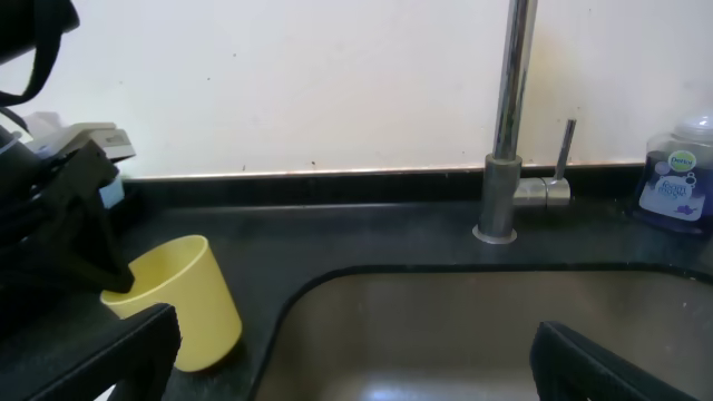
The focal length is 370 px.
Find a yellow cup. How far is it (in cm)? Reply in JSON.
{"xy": [183, 303], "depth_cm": 24.0}
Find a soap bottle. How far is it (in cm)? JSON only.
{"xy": [674, 177], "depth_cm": 39.0}
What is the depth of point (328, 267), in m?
0.383
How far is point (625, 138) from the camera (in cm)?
46.7
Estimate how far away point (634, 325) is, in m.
0.321
